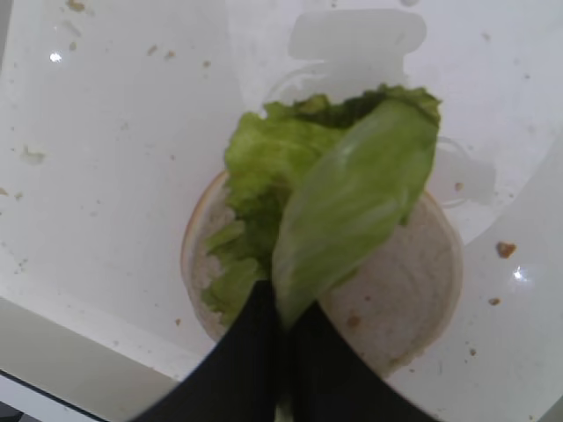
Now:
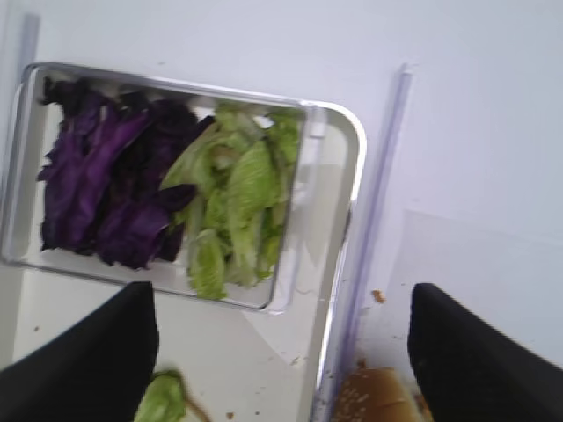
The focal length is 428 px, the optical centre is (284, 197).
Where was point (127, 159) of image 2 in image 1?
out of view
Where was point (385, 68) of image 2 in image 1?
out of view
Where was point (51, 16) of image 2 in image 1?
out of view
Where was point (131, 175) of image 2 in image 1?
out of view
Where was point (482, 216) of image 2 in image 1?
out of view
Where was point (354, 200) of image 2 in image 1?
out of view
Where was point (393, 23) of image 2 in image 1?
out of view
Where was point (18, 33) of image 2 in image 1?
out of view
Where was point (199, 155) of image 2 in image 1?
out of view
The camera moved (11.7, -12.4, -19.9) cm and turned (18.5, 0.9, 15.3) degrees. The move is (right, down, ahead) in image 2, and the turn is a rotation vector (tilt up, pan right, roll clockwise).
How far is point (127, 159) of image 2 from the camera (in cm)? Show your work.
Match in image 1: out of view, so can't triangulate
Depth ~ 30.9 cm
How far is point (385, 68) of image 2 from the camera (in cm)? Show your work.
Match in image 1: out of view, so can't triangulate
Depth ~ 31.0 cm
